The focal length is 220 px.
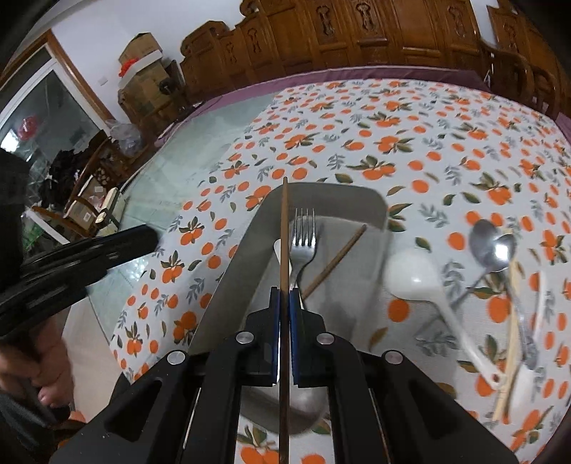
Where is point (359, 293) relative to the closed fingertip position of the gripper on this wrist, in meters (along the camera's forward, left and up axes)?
(0.059, -0.068, -0.011)

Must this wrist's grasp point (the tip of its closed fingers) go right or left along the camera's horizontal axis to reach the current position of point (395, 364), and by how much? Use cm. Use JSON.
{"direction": "right", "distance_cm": 3.8}

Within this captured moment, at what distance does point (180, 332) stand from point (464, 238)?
34.4 centimetres

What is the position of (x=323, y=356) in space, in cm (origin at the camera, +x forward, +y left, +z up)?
(7.2, -1.5, -4.3)

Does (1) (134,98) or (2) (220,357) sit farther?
(1) (134,98)

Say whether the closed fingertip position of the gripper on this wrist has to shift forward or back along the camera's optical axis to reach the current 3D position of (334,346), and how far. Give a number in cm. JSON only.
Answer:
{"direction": "back", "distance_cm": 5.5}

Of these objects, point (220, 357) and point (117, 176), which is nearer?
point (220, 357)

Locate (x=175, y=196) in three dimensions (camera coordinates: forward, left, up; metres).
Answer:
(0.443, 0.243, 0.100)

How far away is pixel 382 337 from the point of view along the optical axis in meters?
0.160

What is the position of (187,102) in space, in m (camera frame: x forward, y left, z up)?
(1.518, 0.853, 1.213)

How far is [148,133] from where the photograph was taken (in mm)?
1369

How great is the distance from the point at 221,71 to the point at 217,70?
47mm

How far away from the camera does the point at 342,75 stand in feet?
2.567

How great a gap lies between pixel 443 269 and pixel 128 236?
0.261m

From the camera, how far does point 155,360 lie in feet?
0.744

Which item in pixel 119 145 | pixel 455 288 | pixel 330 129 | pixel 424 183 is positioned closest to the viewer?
pixel 455 288

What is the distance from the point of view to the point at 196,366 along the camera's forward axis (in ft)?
0.222

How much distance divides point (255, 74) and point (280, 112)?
1050mm

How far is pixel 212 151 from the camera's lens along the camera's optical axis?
1.603 feet

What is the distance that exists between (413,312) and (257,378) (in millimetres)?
154

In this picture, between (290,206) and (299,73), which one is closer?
(290,206)

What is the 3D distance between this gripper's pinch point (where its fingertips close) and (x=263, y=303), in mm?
97

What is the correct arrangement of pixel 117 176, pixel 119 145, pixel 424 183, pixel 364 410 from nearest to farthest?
pixel 364 410
pixel 424 183
pixel 117 176
pixel 119 145

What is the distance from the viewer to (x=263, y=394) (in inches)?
6.59

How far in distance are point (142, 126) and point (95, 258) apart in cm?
183.1

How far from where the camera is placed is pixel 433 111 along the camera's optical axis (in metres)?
0.284

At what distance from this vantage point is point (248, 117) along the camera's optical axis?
0.527m
